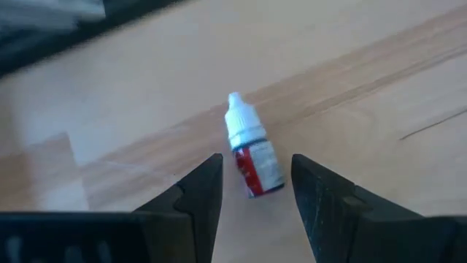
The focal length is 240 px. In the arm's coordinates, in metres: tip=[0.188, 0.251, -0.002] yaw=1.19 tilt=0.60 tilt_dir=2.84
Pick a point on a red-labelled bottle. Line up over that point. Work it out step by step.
Red-labelled bottle: at (250, 149)
Where the gripper would land: (256, 171)
Error right in the image ≈ -0.003 m
Error up in the image ≈ 0.008 m
Image right, in the arm's axes = (cos(yaw), sin(yaw)) = (cos(1.19), sin(1.19)) = (0.372, 0.928)
Image up, in the arm's axes = (-sin(yaw), cos(yaw)) = (-0.928, 0.372)
Move = error right × image right + error up × image up = -0.003 × (0.372, 0.928) + 0.008 × (-0.928, 0.372) = (-0.009, 0.000) m
Goal = tip + move = (0.188, 0.251) + (-0.009, 0.000) = (0.179, 0.251) m
Distance to move = √((-0.009)² + 0.000²) = 0.009 m
Lined up before the move (within 0.02 m)? 0.009 < 0.02, so yes
